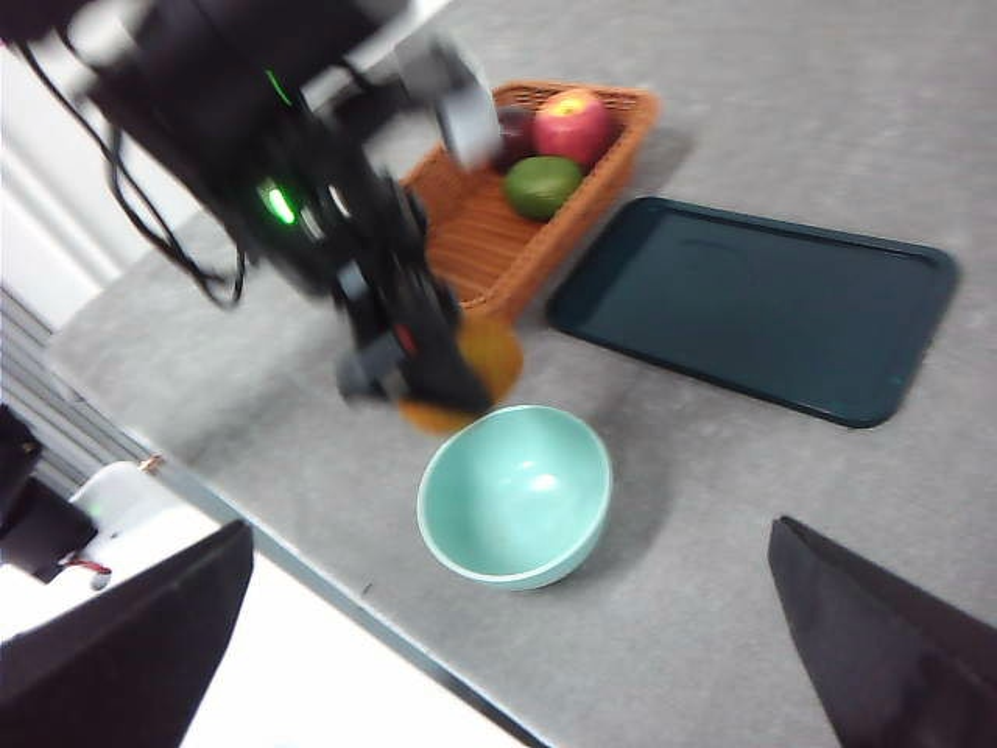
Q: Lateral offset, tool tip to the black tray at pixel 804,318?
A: Right by 8.2 in
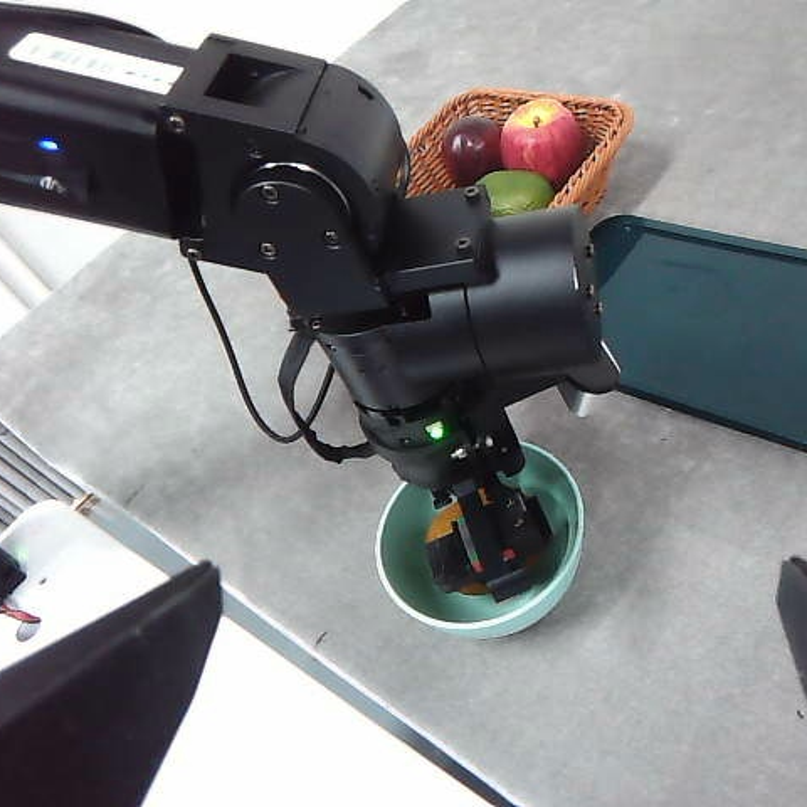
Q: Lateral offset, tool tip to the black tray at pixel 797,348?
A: Right by 7.8 in
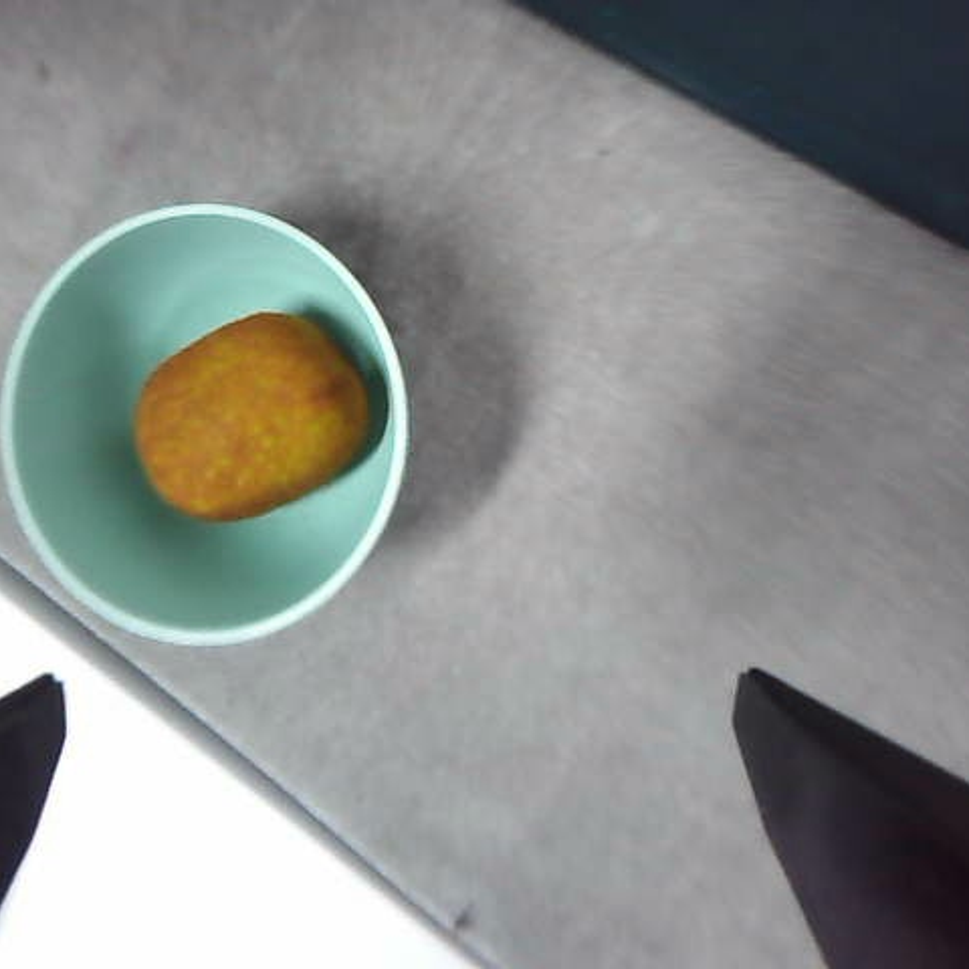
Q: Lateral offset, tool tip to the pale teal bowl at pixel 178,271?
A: Left by 2.6 in
